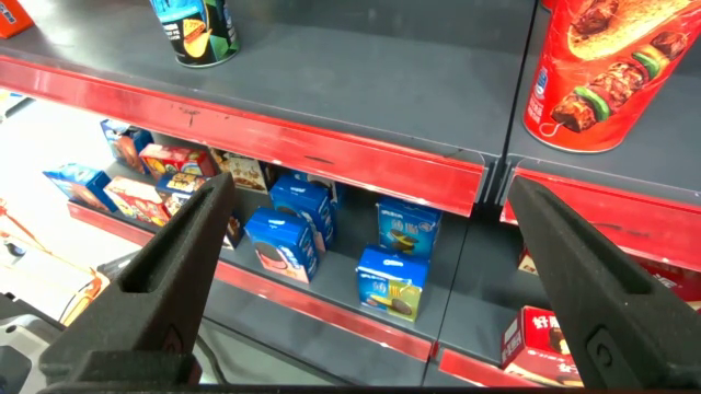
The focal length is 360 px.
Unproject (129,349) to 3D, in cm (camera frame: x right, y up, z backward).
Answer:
(-3.9, -2.7, -6.3)

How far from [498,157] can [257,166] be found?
1.557 feet

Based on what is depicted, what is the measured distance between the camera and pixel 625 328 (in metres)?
0.072

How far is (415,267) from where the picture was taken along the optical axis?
0.504 meters

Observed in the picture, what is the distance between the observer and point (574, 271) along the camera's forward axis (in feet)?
0.290

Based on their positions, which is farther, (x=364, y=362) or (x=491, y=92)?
(x=364, y=362)

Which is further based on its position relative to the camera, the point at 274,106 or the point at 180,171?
the point at 180,171

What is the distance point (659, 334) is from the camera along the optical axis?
2.66 inches

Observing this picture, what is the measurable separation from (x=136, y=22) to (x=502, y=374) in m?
0.688

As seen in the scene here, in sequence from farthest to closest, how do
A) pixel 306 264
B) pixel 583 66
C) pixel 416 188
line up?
pixel 306 264
pixel 416 188
pixel 583 66

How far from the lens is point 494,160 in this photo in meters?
0.287

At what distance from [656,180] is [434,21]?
0.873ft

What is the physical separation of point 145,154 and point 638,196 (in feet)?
2.438

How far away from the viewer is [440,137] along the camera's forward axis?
29.6 cm

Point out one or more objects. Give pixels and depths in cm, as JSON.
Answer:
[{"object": "red can", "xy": [608, 76], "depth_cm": 23.4}]

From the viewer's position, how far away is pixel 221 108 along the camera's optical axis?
0.325 m

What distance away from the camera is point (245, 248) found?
0.641 meters

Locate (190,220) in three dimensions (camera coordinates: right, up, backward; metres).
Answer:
(-0.043, -0.007, -0.097)
